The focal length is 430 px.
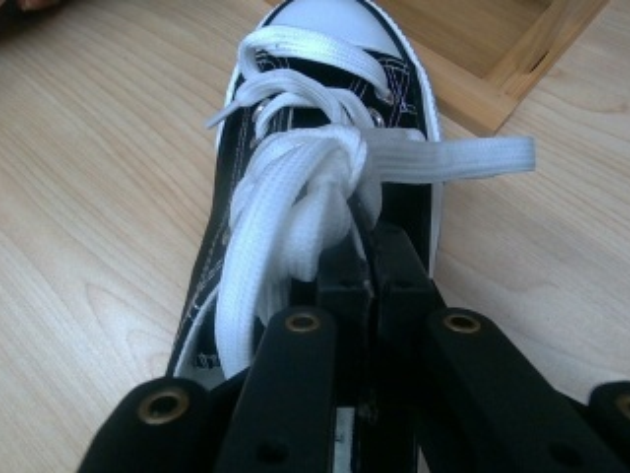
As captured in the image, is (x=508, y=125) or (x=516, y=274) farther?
(x=508, y=125)

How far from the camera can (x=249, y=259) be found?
8.7 cm

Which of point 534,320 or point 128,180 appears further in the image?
point 128,180

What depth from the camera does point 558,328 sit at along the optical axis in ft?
0.561

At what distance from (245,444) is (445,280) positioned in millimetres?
145

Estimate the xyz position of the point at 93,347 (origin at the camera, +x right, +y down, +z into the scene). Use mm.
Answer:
(-94, 47, 181)

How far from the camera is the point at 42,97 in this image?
0.756 ft

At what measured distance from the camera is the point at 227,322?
0.288 ft

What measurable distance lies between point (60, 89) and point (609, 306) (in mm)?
286

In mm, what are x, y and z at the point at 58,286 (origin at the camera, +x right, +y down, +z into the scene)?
(-116, 23, 192)

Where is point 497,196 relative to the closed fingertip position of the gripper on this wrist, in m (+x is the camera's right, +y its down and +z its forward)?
(0.073, -0.024, 0.078)

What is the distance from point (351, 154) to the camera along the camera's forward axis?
9.9cm

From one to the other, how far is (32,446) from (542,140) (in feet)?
0.837

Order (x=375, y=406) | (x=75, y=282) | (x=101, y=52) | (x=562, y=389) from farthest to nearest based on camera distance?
(x=101, y=52)
(x=75, y=282)
(x=562, y=389)
(x=375, y=406)

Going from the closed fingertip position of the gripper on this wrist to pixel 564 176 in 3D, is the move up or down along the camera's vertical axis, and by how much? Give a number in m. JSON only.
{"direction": "up", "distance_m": 0.033}

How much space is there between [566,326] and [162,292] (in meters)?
0.169

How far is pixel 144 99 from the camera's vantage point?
0.224m

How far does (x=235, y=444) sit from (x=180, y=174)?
0.576 ft

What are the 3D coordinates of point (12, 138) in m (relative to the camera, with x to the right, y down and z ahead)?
(-0.159, -0.051, 0.223)

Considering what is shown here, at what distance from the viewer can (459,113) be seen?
200mm

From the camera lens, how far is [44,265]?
19.6 centimetres

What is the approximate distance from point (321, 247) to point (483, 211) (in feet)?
0.399

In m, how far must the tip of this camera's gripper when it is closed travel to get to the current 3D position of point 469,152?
0.045

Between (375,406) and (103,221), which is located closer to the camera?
(375,406)

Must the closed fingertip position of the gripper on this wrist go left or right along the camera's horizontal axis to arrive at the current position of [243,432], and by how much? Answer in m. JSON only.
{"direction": "left", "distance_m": 0.017}

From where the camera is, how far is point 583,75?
20.8 cm

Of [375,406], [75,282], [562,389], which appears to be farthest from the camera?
[75,282]
